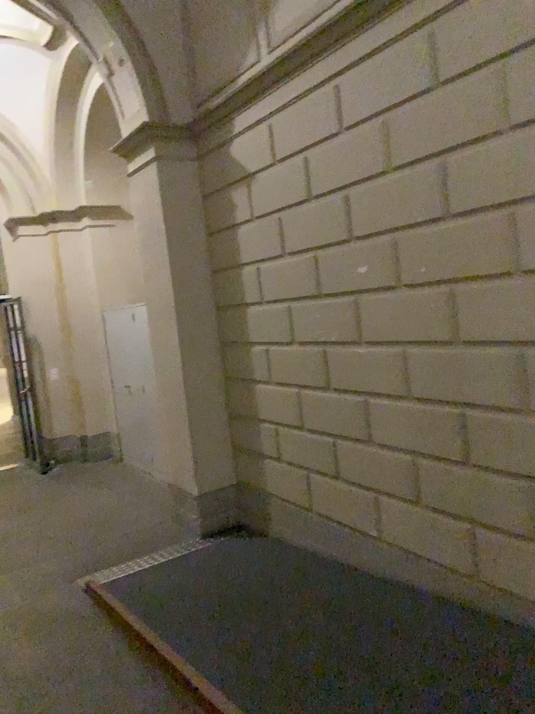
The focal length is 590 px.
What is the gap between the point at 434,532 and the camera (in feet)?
9.69

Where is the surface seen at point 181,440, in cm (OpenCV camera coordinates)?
(-69, 74, 479)

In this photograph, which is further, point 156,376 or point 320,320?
point 156,376

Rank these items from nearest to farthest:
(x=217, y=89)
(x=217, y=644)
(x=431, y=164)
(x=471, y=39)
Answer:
1. (x=471, y=39)
2. (x=431, y=164)
3. (x=217, y=644)
4. (x=217, y=89)

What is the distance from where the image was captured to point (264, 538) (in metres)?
4.36

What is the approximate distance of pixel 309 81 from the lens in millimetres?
3307

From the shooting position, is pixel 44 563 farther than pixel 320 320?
Yes

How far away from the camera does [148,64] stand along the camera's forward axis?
433cm

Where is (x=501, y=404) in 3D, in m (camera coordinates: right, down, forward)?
(1.00, 0.24, 2.52)

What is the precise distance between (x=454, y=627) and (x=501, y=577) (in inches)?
12.0

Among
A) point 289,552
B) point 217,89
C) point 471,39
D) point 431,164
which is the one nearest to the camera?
point 471,39

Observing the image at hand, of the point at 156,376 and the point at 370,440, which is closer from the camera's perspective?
the point at 370,440

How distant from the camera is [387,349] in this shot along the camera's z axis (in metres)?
3.07

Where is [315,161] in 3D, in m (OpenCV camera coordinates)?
(0.28, -1.07, 3.37)

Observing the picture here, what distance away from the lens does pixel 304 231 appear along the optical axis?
355 centimetres

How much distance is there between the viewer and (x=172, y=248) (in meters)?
4.55

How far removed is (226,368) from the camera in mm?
4590

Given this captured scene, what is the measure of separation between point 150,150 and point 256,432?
7.25 ft

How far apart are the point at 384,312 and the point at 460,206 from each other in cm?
69

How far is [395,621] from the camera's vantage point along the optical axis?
108 inches

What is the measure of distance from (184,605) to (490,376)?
211 centimetres

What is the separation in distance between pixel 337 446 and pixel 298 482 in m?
0.57

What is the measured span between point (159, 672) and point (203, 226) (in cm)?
303
